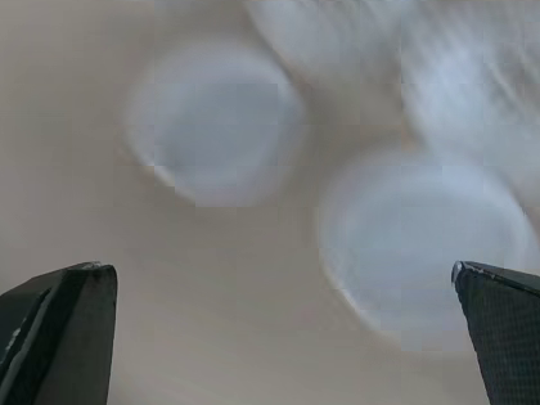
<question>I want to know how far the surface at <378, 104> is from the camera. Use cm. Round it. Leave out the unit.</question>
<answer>19</answer>
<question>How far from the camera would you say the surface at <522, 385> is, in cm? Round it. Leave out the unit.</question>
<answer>8</answer>
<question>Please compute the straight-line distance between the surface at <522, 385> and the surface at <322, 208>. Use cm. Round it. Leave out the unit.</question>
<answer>11</answer>
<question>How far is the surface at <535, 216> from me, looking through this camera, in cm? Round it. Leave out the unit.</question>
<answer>17</answer>
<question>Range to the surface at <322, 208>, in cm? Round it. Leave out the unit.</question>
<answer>18</answer>
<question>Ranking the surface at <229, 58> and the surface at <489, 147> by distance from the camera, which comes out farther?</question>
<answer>surface at <229, 58></answer>
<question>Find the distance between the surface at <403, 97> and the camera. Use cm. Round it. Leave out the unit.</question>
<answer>19</answer>
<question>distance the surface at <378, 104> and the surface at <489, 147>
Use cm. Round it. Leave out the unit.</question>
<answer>4</answer>
